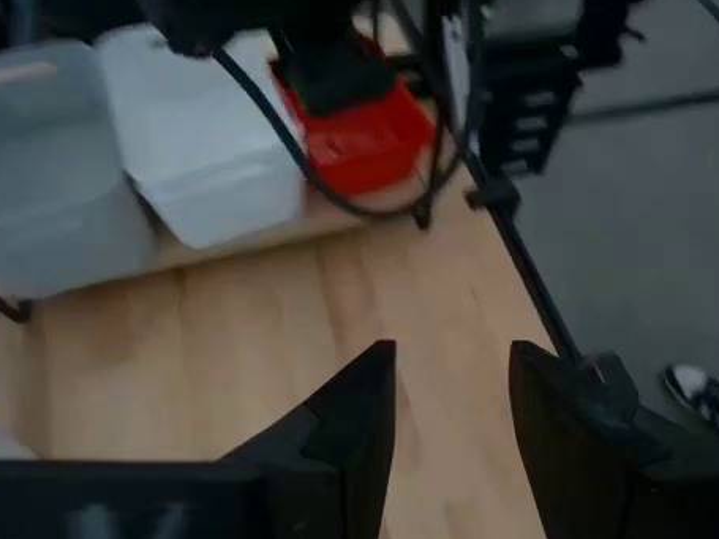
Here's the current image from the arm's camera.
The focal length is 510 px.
The spot at [383, 361] appears at a camera distance of 3.7 in.
The spot at [304, 54] appears at a camera distance of 11.4 in.
From the viewpoint of this photo, the spot at [449, 451] is 16.8 in away.
The camera sees the spot at [373, 75] at a depth of 11.2 in.
